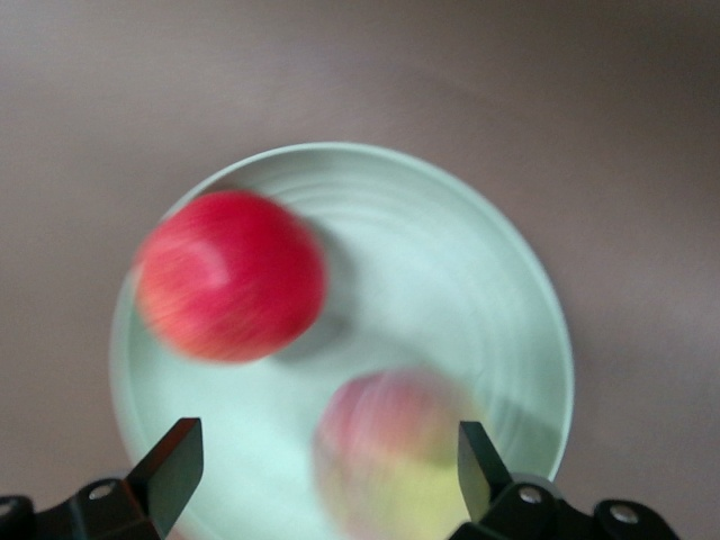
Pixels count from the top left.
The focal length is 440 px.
**sideways move needed to align with the red fruit at (x=231, y=281), in cm?**
left by 4.0 centimeters

**sideways move needed to align with the green plate at (x=439, y=286), in cm?**
right by 5.0 centimeters

**Advance the TCP 3 centimeters along its approach direction: would it remain short of the green plate at (x=439, y=286)? Yes or no?**
yes

**How far ahead, along the approach direction, is the red fruit at (x=231, y=281) from the gripper fingers, in cm?**
1.2 centimeters

**Would you say the end effector should go up or down, in its camera view, to point directly at the red fruit at (x=231, y=281)?**
up

